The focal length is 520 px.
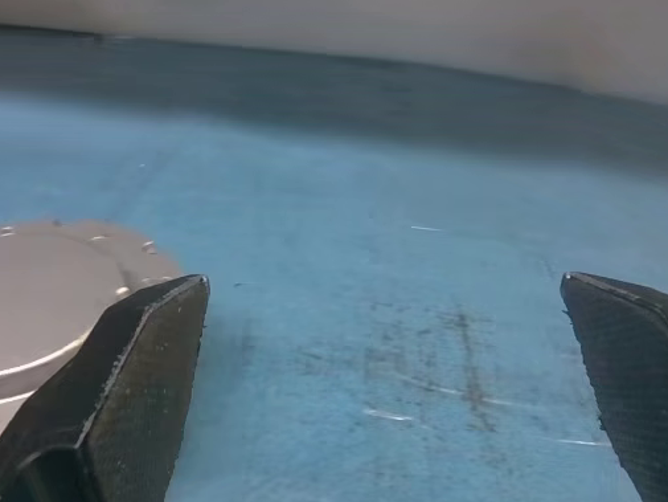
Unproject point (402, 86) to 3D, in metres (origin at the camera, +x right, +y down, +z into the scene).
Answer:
(0.060, -0.142, 0.445)

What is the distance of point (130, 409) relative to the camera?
6.9cm

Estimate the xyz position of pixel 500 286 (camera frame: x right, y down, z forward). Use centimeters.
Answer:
(7.5, 1.6, 23.3)

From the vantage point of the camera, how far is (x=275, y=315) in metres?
0.201

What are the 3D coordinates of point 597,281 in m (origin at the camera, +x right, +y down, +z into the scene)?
(0.047, 0.005, 0.092)

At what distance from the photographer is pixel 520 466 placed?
0.160m

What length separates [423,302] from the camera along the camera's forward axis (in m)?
0.219

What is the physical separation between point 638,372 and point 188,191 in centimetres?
23.2

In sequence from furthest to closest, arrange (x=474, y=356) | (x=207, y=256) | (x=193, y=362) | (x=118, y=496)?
(x=207, y=256), (x=474, y=356), (x=193, y=362), (x=118, y=496)

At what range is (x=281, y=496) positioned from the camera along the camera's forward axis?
143 mm

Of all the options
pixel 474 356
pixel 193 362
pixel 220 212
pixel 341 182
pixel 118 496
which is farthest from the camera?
pixel 341 182

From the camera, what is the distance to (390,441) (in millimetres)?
162

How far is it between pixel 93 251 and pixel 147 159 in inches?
5.95

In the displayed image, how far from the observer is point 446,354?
0.196 m

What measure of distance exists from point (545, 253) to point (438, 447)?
0.446 ft

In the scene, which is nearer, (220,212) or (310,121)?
(220,212)

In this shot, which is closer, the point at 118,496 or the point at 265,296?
the point at 118,496

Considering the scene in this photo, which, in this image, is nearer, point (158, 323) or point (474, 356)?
point (158, 323)

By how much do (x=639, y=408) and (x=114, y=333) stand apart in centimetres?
8.0

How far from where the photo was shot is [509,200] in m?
0.302

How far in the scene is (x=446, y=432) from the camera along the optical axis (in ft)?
0.548

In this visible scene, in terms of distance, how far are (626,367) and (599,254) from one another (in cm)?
20.4

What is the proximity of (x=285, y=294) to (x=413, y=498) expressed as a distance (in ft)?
0.307
